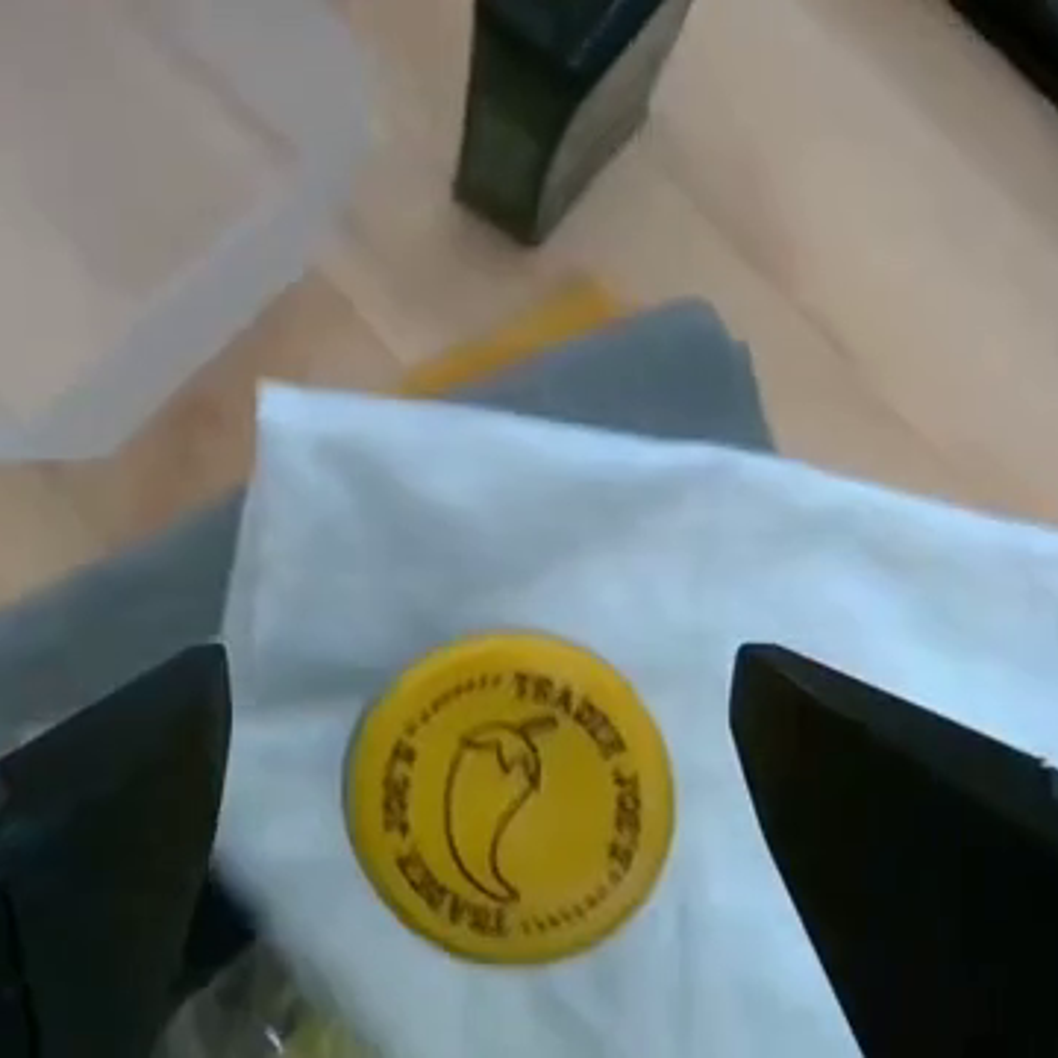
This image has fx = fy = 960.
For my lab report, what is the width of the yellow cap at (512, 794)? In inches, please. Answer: Just about 1.7 in.
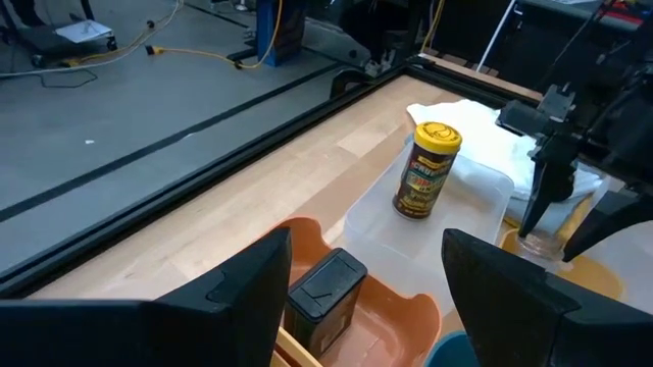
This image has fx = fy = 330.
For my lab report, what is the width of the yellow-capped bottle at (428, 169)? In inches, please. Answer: Just about 1.8 in.
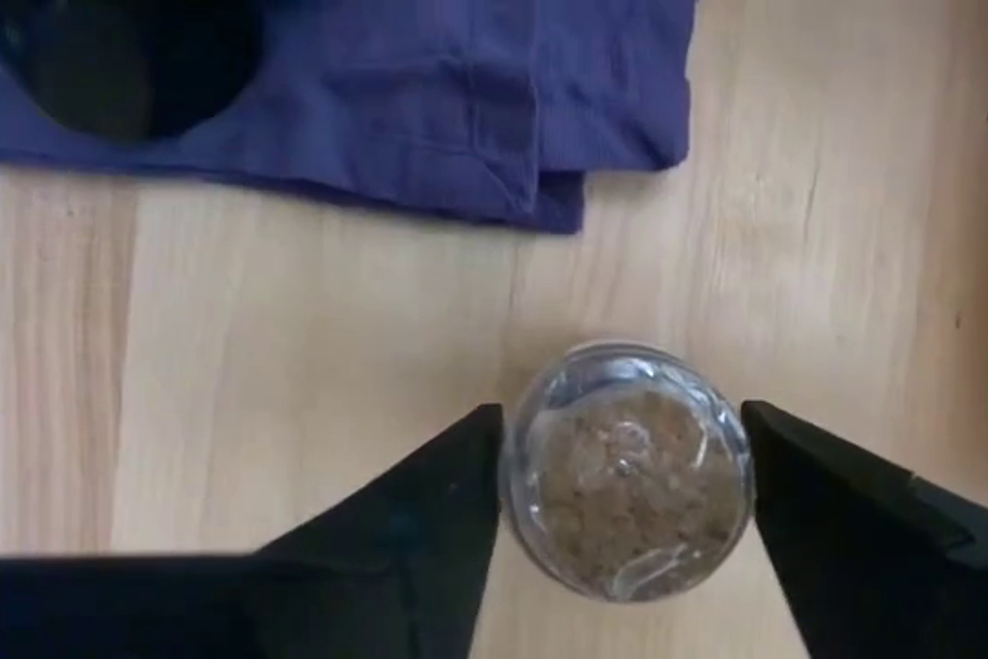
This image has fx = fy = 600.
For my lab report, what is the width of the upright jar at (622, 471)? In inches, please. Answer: Just about 1.6 in.
